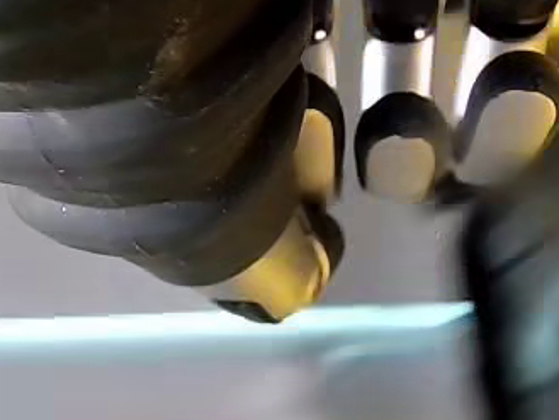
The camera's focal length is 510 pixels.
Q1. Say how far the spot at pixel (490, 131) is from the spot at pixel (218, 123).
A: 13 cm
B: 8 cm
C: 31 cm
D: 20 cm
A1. B

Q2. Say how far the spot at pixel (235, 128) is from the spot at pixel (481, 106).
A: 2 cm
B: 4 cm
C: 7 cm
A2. C

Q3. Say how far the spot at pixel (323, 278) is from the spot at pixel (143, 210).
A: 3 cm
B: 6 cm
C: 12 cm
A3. B

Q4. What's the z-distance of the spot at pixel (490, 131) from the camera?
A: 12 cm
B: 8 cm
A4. A

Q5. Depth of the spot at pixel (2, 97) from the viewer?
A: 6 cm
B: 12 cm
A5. A

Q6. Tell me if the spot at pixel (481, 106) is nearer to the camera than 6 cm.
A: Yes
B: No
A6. B

